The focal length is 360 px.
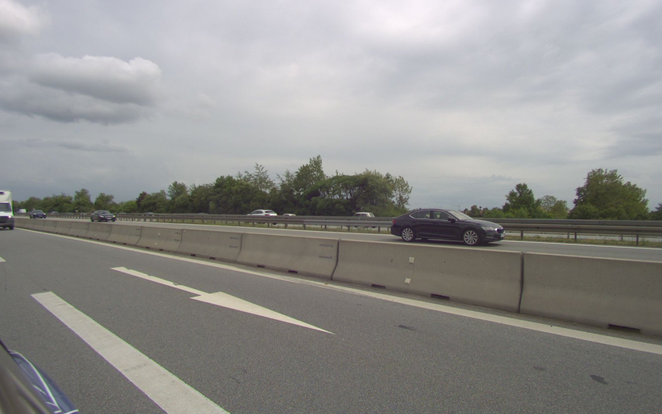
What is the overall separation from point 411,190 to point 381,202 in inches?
302

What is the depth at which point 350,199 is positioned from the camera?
59.6 m

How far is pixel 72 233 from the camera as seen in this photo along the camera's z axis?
813 inches

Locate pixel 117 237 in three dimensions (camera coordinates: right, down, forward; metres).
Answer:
(-9.64, 1.31, 15.92)

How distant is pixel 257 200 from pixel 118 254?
64.8m

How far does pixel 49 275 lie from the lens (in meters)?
8.05

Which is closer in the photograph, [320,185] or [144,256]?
[144,256]

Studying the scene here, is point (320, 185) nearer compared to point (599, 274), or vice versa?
point (599, 274)

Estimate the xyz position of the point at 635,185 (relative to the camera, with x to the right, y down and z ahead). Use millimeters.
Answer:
(64953, -4418, 77349)

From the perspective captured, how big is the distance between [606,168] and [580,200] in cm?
619

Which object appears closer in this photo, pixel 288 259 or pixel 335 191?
pixel 288 259

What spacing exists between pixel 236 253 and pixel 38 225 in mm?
26290

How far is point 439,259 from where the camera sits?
5.99 m

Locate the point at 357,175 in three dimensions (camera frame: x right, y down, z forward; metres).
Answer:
(4.45, -5.11, 59.96)

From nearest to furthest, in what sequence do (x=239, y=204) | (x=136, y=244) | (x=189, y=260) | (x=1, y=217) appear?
(x=189, y=260) → (x=136, y=244) → (x=1, y=217) → (x=239, y=204)

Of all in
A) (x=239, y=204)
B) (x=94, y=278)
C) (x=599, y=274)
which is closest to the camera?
(x=599, y=274)

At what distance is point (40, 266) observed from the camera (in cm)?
942

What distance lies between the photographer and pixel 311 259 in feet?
26.1

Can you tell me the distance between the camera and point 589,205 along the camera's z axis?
53064mm

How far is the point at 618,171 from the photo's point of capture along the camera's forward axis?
57.6 meters

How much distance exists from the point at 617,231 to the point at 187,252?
1586 cm

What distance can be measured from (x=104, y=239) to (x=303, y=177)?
5137cm

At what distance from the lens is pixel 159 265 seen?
9.58 metres
